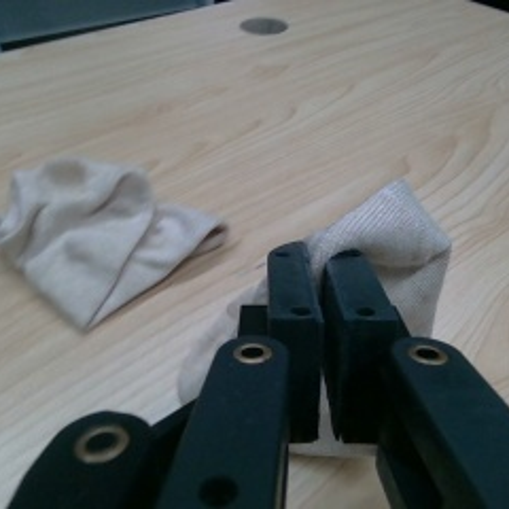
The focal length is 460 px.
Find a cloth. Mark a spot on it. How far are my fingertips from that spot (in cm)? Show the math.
Where the fingertips would meet: pixel (306, 285), depth ≈ 11.4 cm
Cloth: pixel (94, 240), depth ≈ 22.1 cm
Forward = object depth − fingertip depth = 22.1 − 11.4 = 10.7 cm
Right of the fingertips ≈ -9.3 cm
Down from the fingertips ≈ -1.4 cm
Total distance = √(forward² + right² + down²) = √(10.7² + (-9.3)² + (-1.4)²) = 14.2 cm
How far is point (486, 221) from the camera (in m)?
0.264
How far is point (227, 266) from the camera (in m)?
0.236
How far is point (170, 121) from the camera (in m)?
0.335
